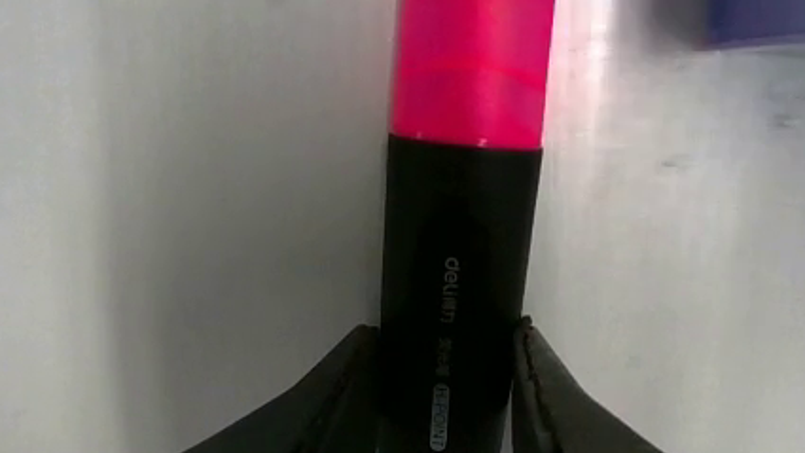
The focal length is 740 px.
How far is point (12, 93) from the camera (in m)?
0.139
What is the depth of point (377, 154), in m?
0.143
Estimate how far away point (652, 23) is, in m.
0.137
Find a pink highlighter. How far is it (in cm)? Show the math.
Location: (474, 27)
Edge pixels: (385, 222), (528, 235)
Apparent size = √((528 − 385)² + (235 − 222)²) = 144 px
Real size ≈ 2.5 cm
Distance from the camera = focal length × real size / apparent size = 740 × 2.5 / 144 = 12.8 cm
